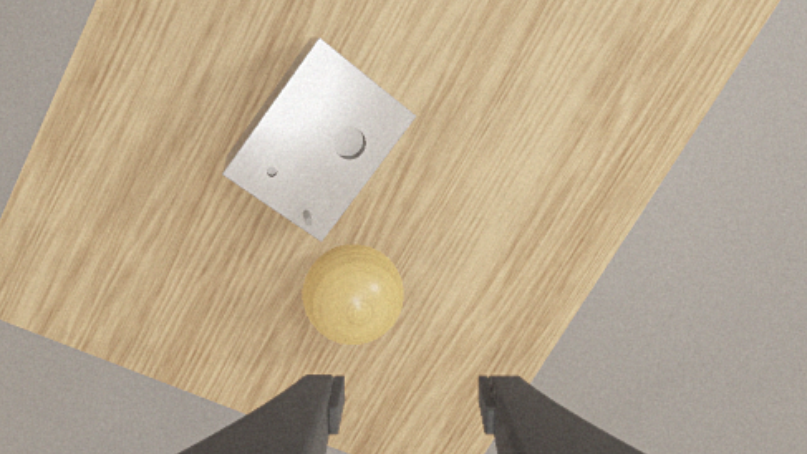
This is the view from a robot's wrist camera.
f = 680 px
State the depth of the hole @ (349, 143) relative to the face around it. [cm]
1.2 centimeters

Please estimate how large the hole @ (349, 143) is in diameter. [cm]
1.9 centimeters

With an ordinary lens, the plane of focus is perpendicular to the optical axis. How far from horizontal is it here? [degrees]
19 degrees

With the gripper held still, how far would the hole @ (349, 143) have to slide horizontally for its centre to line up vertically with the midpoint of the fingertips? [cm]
2.3 centimeters

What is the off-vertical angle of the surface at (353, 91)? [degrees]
90 degrees

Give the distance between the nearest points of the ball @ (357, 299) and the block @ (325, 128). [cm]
1.8 centimeters

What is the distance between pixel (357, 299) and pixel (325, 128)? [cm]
10.5 centimeters

